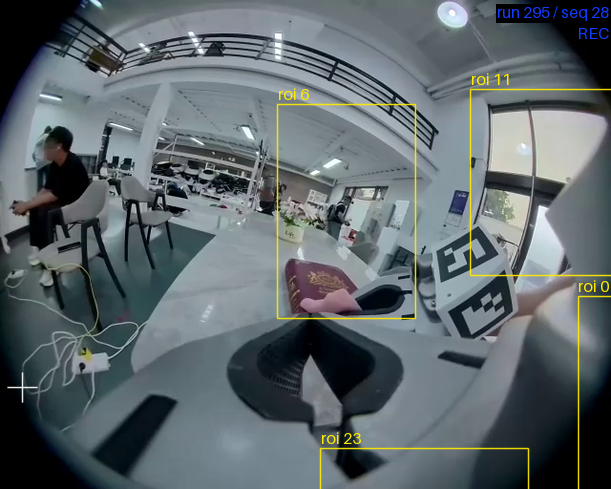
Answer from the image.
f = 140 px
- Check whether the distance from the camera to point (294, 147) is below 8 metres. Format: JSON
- {"result": true}
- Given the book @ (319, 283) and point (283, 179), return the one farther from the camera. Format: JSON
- {"result": "point (283, 179)"}
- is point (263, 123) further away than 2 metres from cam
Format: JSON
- {"result": true}
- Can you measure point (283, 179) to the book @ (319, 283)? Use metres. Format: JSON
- {"result_m": 4.99}
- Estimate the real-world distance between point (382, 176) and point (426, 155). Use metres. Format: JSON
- {"result_m": 1.71}
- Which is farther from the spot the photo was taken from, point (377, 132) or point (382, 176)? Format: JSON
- {"result": "point (382, 176)"}
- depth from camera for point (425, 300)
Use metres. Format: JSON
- {"result_m": 0.11}
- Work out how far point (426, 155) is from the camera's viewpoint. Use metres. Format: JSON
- {"result_m": 2.18}
